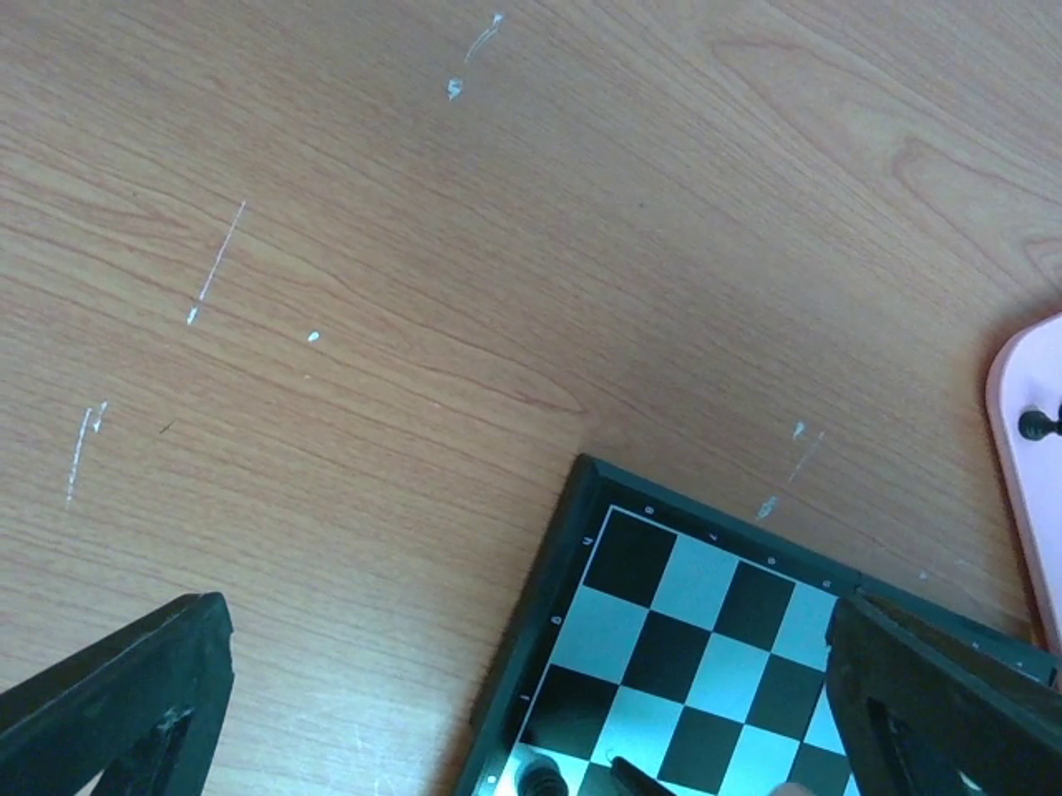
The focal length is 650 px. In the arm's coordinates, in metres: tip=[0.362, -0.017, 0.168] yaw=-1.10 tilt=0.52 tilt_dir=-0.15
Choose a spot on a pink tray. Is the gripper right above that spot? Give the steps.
Pink tray: at (1026, 368)
Spot straight below the gripper: (399, 487)
Error right in the picture ≈ 0.316 m
Error up in the picture ≈ 0.046 m
Picture right, in the arm's axes = (cos(yaw), sin(yaw)) = (cos(-1.10), sin(-1.10)) = (0.454, -0.891)
Picture up, in the arm's axes = (-sin(yaw), cos(yaw)) = (0.891, 0.454)
Move = error right × picture right + error up × picture up = 0.316 × (0.454, -0.891) + 0.046 × (0.891, 0.454) = (0.184, -0.261) m
Target = tip + move = (0.362, -0.017) + (0.184, -0.261) = (0.546, -0.278) m
Length of the move = √(0.184² + (-0.261)²) = 0.319 m
Lined up (within 0.02 m)? 0.319 ≥ 0.02, so no
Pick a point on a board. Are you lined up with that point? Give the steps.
Board: at (666, 639)
Spot straight below the gripper: (399, 487)
Error right in the picture ≈ 0.102 m
Error up in the picture ≈ -0.064 m
Picture right, in the arm's axes = (cos(yaw), sin(yaw)) = (cos(-1.10), sin(-1.10)) = (0.454, -0.891)
Picture up, in the arm's axes = (-sin(yaw), cos(yaw)) = (0.891, 0.454)
Move = error right × picture right + error up × picture up = 0.102 × (0.454, -0.891) + (-0.064) × (0.891, 0.454) = (-0.011, -0.120) m
Target = tip + move = (0.362, -0.017) + (-0.011, -0.120) = (0.351, -0.137) m
Length of the move = √((-0.011)² + (-0.120)²) = 0.121 m
Lined up (within 0.02 m)? 0.121 ≥ 0.02, so no
